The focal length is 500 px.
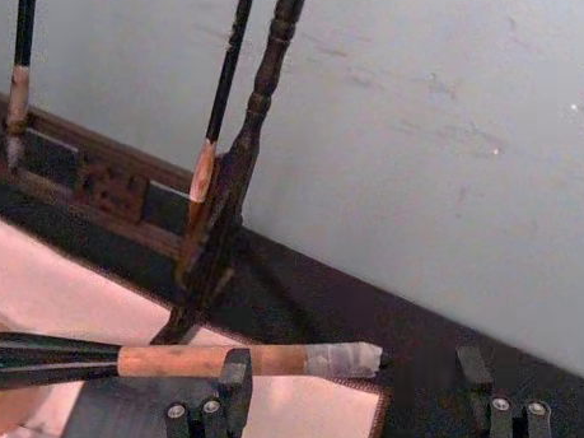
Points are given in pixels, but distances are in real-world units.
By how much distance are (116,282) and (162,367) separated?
0.519 ft

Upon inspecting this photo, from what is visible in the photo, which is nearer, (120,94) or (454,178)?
(454,178)

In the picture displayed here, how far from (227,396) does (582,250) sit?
0.355 m

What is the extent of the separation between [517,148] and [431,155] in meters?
0.067

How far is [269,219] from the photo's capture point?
0.480 metres

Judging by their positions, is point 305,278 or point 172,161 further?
point 172,161

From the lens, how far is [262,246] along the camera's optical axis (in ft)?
1.489

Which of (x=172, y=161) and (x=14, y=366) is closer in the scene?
(x=14, y=366)

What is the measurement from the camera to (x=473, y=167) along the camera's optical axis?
1.301 feet

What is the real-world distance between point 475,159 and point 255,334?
0.219m

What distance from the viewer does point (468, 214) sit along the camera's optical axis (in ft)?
1.355

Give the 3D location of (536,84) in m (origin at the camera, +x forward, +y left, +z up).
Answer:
(0.357, -0.182, 0.100)

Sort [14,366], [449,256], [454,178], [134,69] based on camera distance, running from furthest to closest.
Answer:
[134,69], [449,256], [454,178], [14,366]

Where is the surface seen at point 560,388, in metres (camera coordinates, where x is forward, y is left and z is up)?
(0.392, -0.218, -0.138)

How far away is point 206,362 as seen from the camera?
0.724 ft

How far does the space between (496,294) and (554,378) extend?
0.081 m

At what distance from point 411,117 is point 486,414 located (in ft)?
0.978

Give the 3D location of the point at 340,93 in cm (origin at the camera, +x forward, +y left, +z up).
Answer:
(41.1, -4.0, 10.4)

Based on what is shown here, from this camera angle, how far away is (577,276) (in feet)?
1.317

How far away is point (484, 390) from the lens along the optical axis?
14.4cm

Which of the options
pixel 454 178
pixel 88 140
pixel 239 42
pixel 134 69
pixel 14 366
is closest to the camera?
pixel 14 366

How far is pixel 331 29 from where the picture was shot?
39.4cm

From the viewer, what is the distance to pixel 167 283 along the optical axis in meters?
0.379
